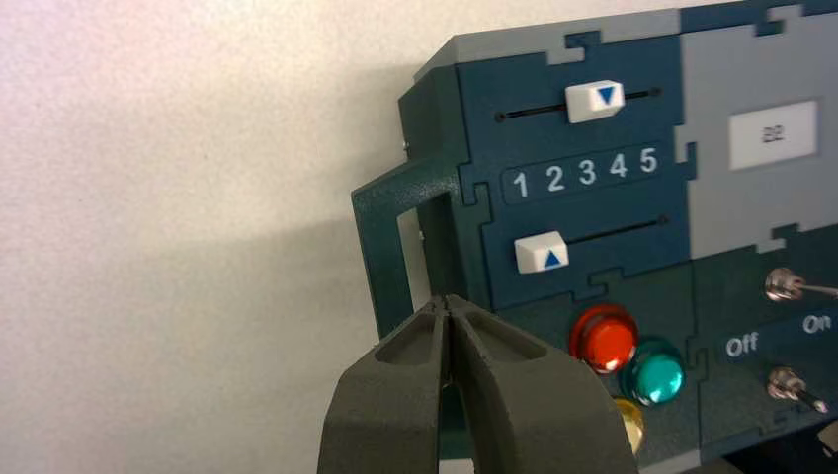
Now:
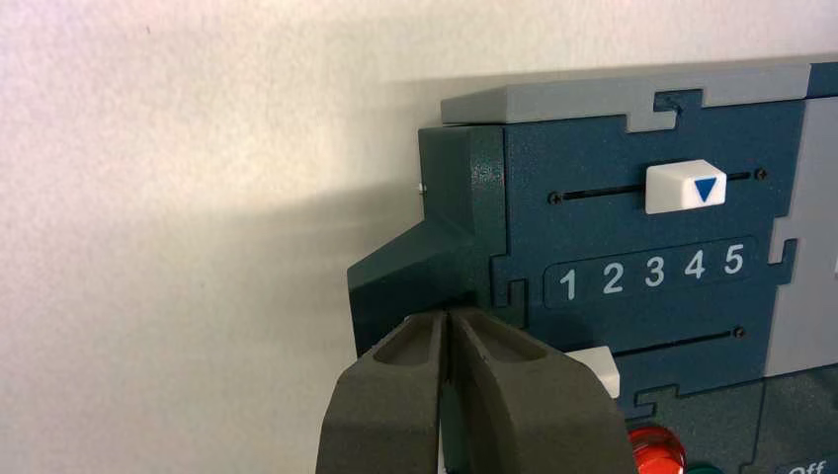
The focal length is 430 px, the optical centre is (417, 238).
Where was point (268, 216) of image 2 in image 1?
[262, 88]
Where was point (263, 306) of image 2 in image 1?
[261, 173]
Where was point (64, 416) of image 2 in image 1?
[87, 281]
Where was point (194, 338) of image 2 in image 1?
[201, 204]
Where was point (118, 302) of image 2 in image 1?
[133, 170]
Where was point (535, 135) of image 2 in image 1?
moved
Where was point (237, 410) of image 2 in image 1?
[242, 276]
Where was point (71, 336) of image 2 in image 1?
[92, 202]
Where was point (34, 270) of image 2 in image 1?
[60, 139]
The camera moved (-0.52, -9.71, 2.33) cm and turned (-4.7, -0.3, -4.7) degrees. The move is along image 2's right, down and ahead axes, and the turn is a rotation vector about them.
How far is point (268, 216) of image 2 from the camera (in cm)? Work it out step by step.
In image 1: (262, 88)
Lens distortion: small
Without the rotation = (262, 88) rotated by (4.7, 0.3, 4.7) degrees = (274, 35)
Parallax in y = 35 − 216 = -181 px
Pixels from centre = 35 − 238 = -203 px
Depth = (focal length × move down − pixels from centre × move ahead) ÷ parallax = (430 × (-9.71) − (-203) × 2.33) ÷ (-181) = (-4175.3 − (-472.99)) ÷ (-181) = -3702.31 ÷ (-181) = 20.5 cm
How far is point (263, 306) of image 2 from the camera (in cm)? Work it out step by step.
In image 1: (261, 173)
Lens distortion: small
Without the rotation = (261, 173) rotated by (4.7, 0.3, 4.7) degrees = (268, 124)
Parallax in y = 124 − 306 = -182 px
Pixels from centre = 124 − 238 = -114 px
Depth = (focal length × move down − pixels from centre × move ahead) ÷ parallax = (430 × (-9.71) − (-114) × 2.33) ÷ (-182) = (-4175.3 − (-265.62)) ÷ (-182) = -3909.68 ÷ (-182) = 21.5 cm
